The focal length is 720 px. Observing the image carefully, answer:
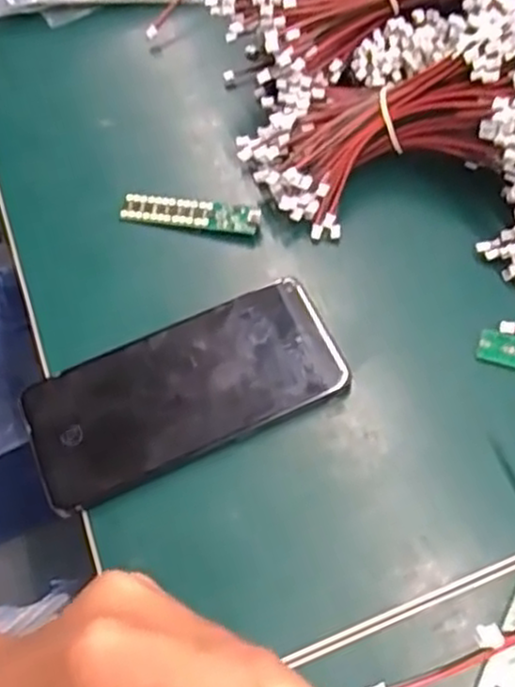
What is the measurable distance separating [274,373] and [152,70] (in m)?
0.240

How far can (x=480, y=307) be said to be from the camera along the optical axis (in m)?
0.380

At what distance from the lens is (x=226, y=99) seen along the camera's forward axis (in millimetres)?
464

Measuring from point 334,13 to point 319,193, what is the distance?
0.340 ft

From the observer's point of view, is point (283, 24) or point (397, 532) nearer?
point (397, 532)

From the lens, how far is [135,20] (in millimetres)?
493

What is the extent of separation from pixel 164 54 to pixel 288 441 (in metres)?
0.286

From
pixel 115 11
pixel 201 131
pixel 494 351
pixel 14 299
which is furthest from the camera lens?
pixel 14 299

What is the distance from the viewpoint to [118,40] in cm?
49.1

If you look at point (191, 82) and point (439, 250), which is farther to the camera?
point (191, 82)

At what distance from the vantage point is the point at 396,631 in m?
0.316

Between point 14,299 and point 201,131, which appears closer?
point 201,131

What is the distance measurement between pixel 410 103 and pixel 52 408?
246 mm

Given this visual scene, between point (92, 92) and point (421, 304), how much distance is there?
256 millimetres

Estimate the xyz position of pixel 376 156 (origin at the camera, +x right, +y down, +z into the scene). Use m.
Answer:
(0.068, -0.106, 0.405)

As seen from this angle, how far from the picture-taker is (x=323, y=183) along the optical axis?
399 millimetres

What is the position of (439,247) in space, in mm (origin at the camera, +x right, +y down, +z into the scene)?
(102, -54, 399)

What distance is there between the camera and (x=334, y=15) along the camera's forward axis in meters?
0.403

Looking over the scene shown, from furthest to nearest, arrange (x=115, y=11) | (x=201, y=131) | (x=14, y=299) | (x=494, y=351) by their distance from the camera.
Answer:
(x=14, y=299), (x=115, y=11), (x=201, y=131), (x=494, y=351)

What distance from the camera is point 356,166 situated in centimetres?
40.7

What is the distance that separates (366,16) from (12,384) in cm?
44.3

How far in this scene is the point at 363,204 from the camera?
41.4 cm

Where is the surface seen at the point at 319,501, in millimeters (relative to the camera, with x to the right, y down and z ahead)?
(30, 74, 343)
